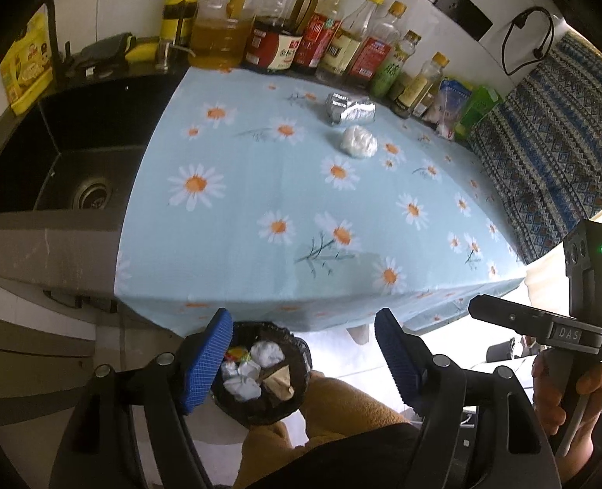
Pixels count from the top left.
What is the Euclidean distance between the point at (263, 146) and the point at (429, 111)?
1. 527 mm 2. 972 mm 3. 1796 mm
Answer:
1.
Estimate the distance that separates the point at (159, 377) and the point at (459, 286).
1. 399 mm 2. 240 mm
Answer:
1.
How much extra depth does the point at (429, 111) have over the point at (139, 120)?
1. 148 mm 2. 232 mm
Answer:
1.
